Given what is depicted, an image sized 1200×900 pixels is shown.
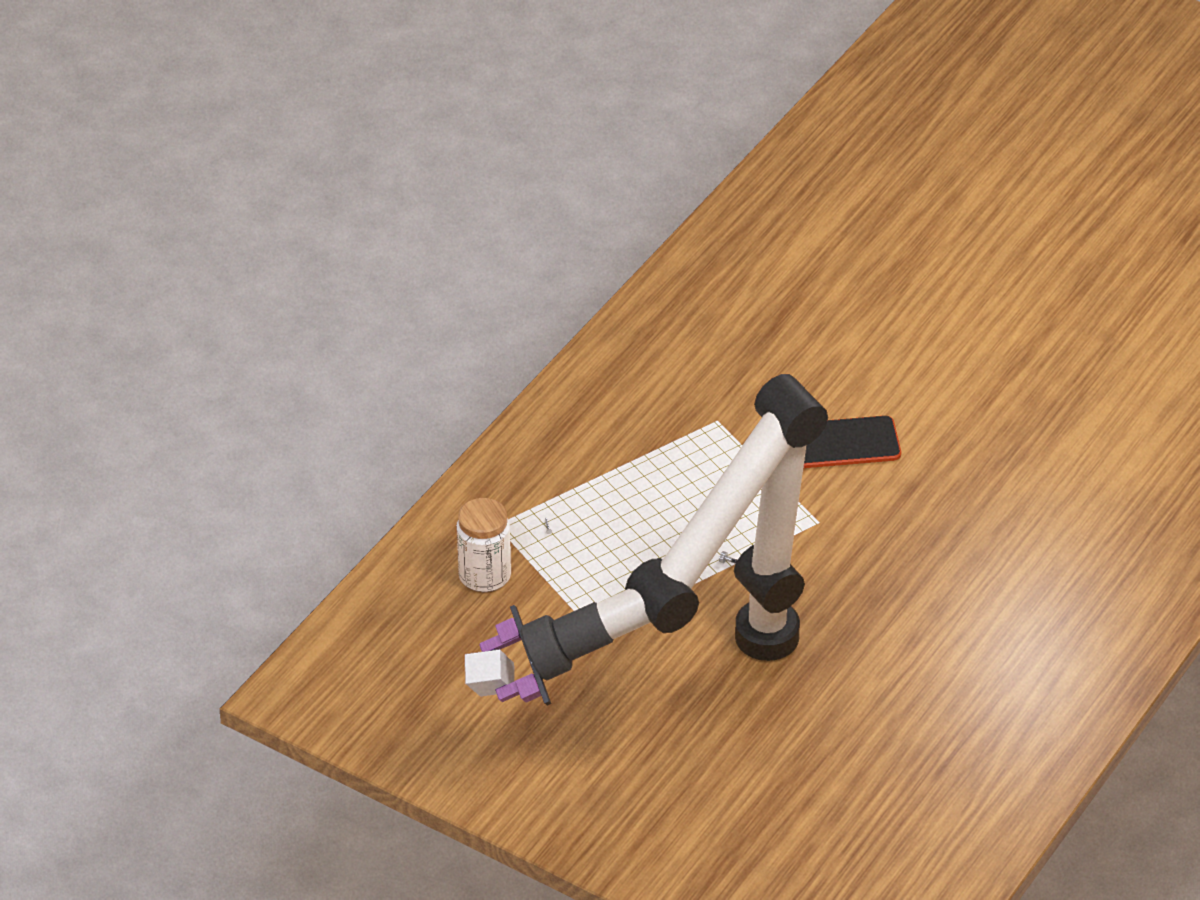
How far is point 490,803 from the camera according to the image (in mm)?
4622

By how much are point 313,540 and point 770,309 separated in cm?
90.0

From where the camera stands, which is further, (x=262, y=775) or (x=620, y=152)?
(x=620, y=152)

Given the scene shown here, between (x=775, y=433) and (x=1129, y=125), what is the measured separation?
1165mm

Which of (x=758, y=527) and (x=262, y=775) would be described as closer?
(x=758, y=527)

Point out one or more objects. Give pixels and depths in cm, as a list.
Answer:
- phone [854, 442]: 503.2 cm

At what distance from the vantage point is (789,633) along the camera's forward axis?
476.3 cm

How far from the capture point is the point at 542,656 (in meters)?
4.503

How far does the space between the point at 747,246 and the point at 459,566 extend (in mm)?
710

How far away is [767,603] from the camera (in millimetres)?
4704

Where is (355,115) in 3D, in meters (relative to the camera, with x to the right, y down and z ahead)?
(-0.391, -0.535, 6.468)

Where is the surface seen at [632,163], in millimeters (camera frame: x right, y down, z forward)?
(51, -452, 6379)

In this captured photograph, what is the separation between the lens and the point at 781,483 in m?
4.602

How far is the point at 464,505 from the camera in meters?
4.818

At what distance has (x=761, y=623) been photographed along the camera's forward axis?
4.755m

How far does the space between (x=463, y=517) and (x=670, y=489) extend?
31.0 cm

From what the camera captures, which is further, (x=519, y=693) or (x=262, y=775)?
(x=262, y=775)

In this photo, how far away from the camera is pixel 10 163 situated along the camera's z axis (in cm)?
638.7
